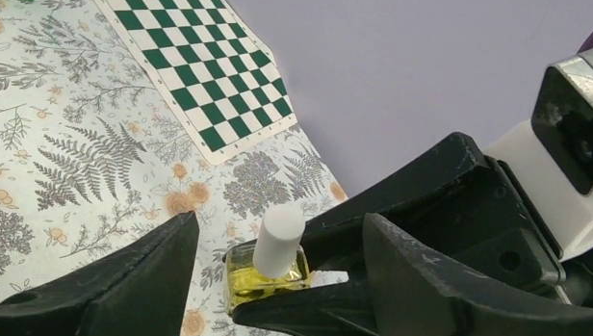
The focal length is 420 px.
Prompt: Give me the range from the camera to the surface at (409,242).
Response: about 11.1 cm

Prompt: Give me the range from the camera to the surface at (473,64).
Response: about 69.8 cm

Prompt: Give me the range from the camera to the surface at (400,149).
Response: about 79.6 cm

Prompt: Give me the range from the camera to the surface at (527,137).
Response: about 18.5 cm

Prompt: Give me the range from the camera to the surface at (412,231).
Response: about 20.3 cm

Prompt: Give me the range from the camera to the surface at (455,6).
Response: about 68.6 cm

